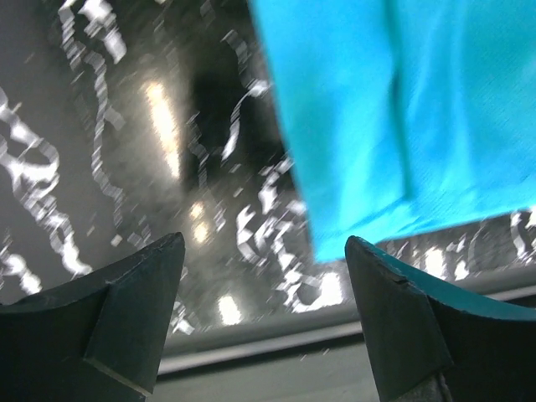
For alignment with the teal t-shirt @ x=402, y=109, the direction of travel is right.
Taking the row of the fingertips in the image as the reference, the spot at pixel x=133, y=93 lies above it.
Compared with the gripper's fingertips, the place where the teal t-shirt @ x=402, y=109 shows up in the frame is higher.
